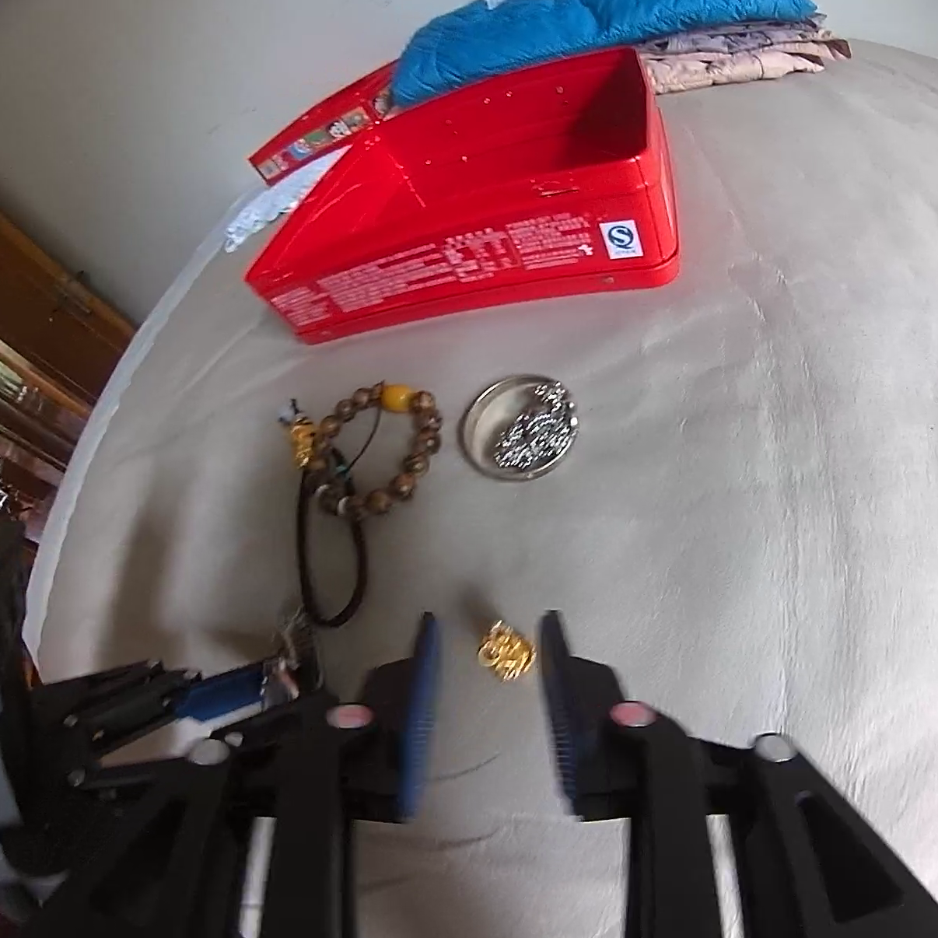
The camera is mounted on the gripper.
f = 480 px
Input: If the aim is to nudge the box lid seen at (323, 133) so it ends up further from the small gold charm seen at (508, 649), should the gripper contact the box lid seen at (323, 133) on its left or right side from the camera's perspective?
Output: right
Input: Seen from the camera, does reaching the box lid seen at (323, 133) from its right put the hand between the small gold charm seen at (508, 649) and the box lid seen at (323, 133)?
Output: yes
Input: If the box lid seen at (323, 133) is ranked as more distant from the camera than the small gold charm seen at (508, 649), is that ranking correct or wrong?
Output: correct
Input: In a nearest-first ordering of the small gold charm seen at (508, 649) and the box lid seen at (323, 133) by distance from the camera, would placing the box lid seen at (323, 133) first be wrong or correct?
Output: wrong
